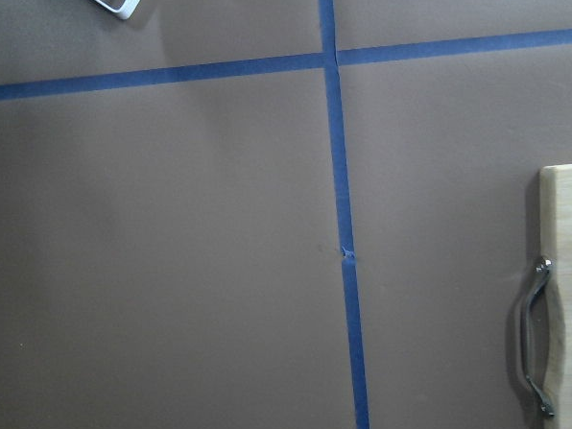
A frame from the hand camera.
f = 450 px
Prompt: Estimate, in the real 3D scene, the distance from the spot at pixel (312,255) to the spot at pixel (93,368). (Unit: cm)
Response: Roughly 17.4 cm

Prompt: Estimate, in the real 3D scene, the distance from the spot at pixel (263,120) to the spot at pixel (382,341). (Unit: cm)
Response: Roughly 17.6 cm

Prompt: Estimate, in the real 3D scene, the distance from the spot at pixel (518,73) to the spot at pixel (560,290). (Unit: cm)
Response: Roughly 14.9 cm

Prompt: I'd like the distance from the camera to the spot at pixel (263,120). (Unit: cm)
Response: Roughly 30.1 cm

